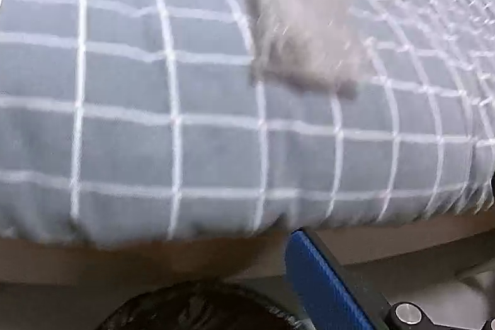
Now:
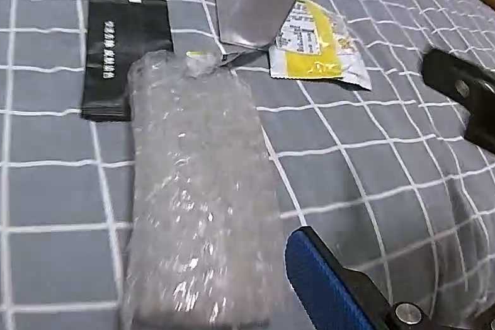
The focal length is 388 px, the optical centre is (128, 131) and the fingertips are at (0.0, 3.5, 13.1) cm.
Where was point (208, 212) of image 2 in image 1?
[310, 15]
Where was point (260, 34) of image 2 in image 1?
out of view
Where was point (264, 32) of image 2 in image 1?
out of view
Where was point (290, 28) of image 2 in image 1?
out of view
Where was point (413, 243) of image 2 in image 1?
[448, 90]
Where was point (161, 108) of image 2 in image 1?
out of view
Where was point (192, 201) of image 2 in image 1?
[299, 7]
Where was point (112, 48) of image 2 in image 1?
out of view
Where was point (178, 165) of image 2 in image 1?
out of view
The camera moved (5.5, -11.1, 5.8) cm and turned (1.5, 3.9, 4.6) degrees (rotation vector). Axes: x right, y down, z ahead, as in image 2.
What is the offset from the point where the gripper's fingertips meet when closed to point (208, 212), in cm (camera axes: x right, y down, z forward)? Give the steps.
In image 1: (310, 15)
Lens distortion: too large to triangulate
Estimated depth ~ 16.4 cm
Right of the camera = (x - centre x) * depth / focal length = (208 - 128) * 16.4 / 388 = 3.4 cm
Down from the camera = (y - centre y) * depth / focal length = (212 - 131) * 16.4 / 388 = 3.4 cm
From the fingertips = (right, down, depth) - fingertips = (3.4, 3.4, 16.4) - (0.0, 3.5, 13.1) = (3.4, -0.1, 3.3) cm
Between the fingers? no
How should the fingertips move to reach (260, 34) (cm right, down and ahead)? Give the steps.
In image 1: out of view, so can't triangulate
Estimated depth ~ 26.4 cm
Right of the camera ~ 9.6 cm
Down from the camera ~ -7.0 cm
From the fingertips = (right, down, depth) - fingertips = (9.6, -7.0, 26.4) - (0.0, 3.5, 13.1) = (9.6, -10.5, 13.3) cm
Between the fingers? no
